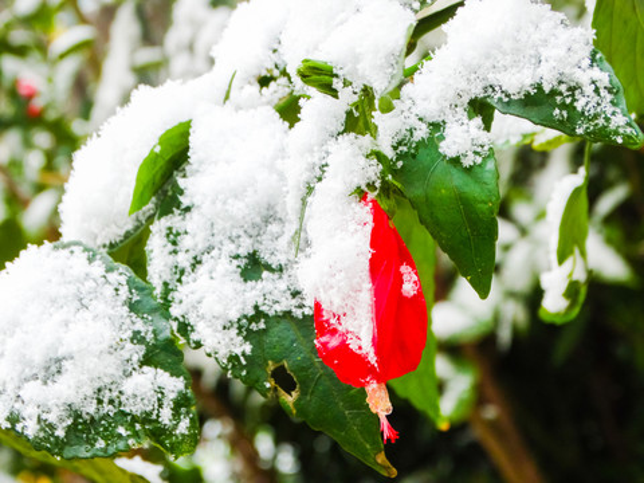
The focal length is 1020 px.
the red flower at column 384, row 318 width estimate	2.5 centimetres
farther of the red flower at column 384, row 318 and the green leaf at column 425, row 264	the green leaf
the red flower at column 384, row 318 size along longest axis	5.1 centimetres
